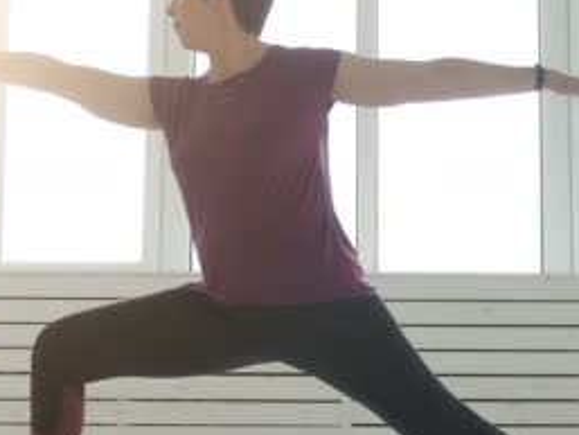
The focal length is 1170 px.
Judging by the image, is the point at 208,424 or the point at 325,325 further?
the point at 208,424

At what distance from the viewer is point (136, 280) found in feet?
13.5

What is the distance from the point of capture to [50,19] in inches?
186

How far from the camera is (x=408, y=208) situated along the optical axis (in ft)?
14.8

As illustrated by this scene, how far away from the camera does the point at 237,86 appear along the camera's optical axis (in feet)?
6.98

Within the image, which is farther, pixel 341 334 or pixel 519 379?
pixel 519 379

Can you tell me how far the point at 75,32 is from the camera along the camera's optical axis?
4707 millimetres

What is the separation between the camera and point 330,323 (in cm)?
200

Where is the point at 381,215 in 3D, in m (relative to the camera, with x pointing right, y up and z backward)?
(0.36, 0.01, -4.54)

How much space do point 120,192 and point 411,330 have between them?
4.23 feet

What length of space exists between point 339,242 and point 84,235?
8.56 ft

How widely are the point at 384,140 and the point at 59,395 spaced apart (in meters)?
2.64

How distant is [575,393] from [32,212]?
2.16 metres

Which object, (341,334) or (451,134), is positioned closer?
(341,334)

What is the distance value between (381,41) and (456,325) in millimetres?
1240

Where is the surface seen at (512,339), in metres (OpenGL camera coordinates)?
(0.78, -0.42, -4.03)

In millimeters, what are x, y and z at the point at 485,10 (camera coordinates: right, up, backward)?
(774, 818, -4615)

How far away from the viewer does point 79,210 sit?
4.58 metres

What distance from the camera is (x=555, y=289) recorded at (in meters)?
4.05

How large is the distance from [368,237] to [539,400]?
93 cm

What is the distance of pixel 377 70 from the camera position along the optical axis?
6.91ft
